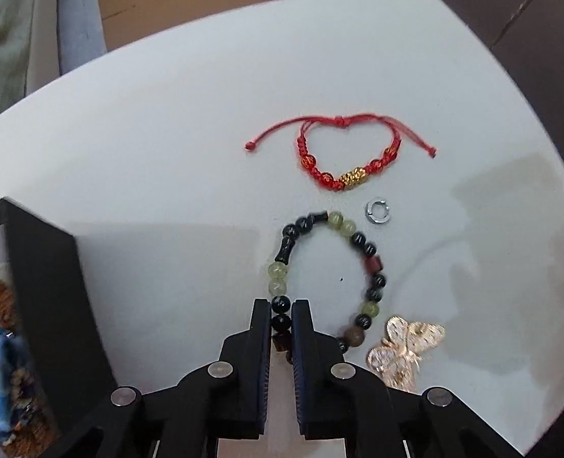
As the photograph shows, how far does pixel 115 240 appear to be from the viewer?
0.137 metres

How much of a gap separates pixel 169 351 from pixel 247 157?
0.330 ft

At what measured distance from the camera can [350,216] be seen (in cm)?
15.2

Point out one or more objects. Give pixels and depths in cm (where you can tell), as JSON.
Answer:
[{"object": "open black box", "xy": [41, 282], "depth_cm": 9.0}, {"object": "white table", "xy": [175, 118], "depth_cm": 15.6}, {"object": "red cord bracelet", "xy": [343, 154]}, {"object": "beaded bracelet", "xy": [325, 275]}, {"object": "small silver ring", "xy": [376, 211]}, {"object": "gold butterfly brooch", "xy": [405, 351], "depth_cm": 13.7}]

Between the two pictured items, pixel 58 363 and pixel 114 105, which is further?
pixel 114 105

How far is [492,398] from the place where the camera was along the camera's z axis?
0.133 metres

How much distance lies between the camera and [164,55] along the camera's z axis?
16.7 cm

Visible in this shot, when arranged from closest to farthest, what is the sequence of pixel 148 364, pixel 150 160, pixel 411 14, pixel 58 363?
pixel 58 363 → pixel 148 364 → pixel 150 160 → pixel 411 14

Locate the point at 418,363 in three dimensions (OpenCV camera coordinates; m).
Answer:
(0.068, 0.067, 0.136)

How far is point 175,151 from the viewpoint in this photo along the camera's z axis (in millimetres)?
151

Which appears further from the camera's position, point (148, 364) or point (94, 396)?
point (148, 364)

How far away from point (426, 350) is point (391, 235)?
6.2cm

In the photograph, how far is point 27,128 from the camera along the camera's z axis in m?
0.145

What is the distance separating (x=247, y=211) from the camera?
0.484ft

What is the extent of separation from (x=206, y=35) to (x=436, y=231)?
18.4 cm

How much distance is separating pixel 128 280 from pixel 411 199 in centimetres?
14.8

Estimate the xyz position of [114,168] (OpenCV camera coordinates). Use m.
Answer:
(-0.087, -0.032, 0.146)

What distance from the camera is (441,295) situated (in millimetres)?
146
